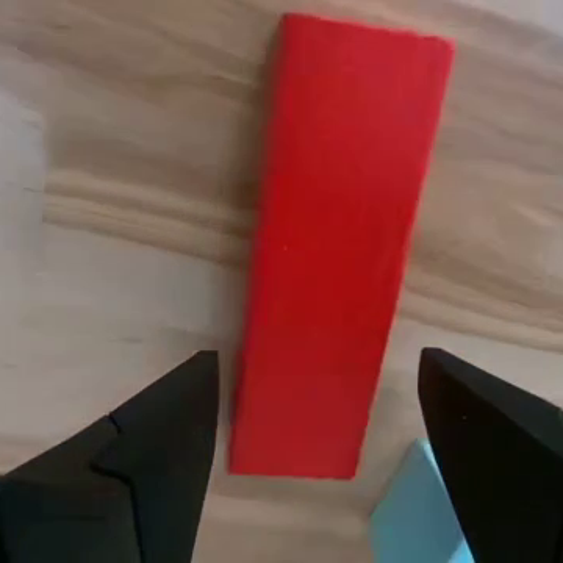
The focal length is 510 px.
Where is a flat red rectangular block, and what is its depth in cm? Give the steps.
Location: (338, 235)
Edge pixels: (256, 241), (404, 266)
Size in pixels = √((404 − 256)² + (266 − 241)²) = 150 px
Actual size ≈ 2.9 cm
Distance = focal length × actual size ÷ size in pixels = 510 × 2.9 ÷ 150 = 9.9 cm
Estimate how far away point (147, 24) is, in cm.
9.5
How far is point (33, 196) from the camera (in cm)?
10.3
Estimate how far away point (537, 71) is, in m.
0.10
